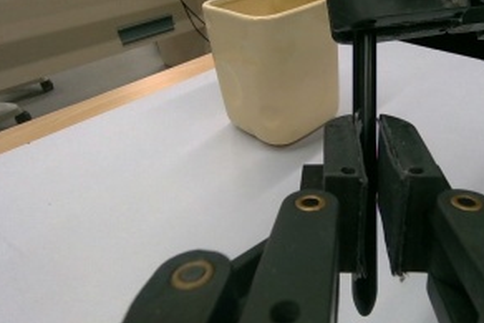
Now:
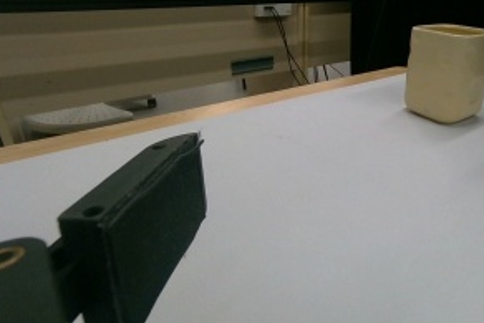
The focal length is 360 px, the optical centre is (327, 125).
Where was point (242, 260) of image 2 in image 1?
out of view
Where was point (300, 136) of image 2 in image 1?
[26, 219]
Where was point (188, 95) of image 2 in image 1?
[93, 69]
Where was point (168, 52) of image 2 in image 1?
[24, 29]
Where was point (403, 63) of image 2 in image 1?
hidden
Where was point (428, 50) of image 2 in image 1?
[224, 41]
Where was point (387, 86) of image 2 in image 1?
hidden
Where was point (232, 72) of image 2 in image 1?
[122, 41]
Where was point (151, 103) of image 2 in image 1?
[46, 86]
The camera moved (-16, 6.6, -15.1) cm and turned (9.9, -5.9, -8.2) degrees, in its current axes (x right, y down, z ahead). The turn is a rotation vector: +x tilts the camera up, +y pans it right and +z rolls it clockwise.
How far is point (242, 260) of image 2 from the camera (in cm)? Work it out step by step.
Match in image 1: out of view, so can't triangulate
Depth ~ 22.6 cm
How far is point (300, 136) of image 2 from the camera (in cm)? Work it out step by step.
Match in image 1: (26, 219)
Lens distortion: small
Without the rotation = (26, 219) rotated by (-9.9, 5.9, 8.2) degrees = (58, 237)
Disparity in x = 58 - 300 = -242 px
Pixels from centre = 58 - 327 = -269 px
Depth = (focal length * move right - pixels from centre * move ahead) / disparity = (360 * (-16) - (-269) * (-15.1)) / (-242) = (-5760 - 4061.9) / (-242) = -9821.9 / (-242) = 40.6 cm
